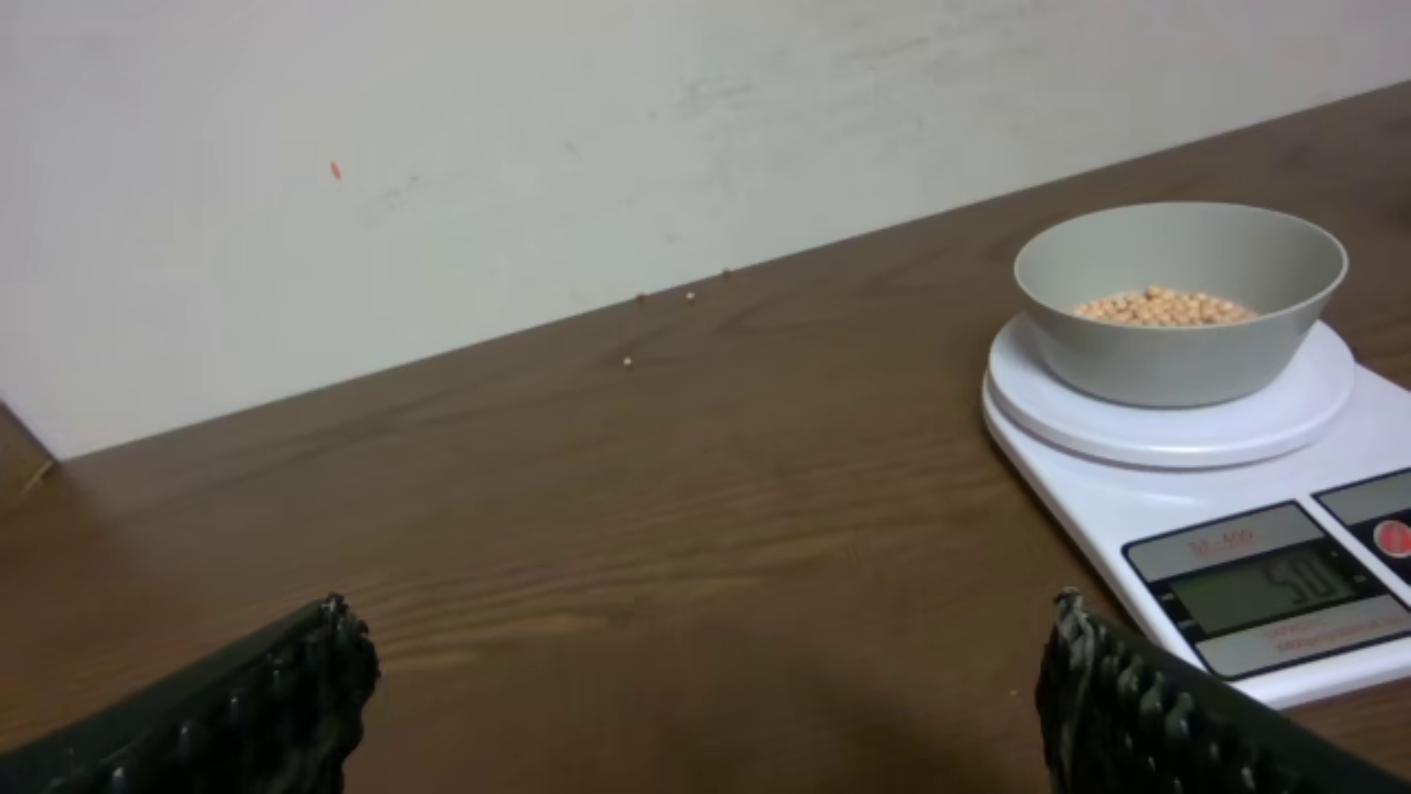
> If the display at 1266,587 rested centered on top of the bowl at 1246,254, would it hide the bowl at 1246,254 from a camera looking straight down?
no
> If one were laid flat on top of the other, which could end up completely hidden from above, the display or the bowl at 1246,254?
the display
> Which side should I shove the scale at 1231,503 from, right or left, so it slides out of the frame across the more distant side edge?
right
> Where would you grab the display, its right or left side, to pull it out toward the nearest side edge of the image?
right
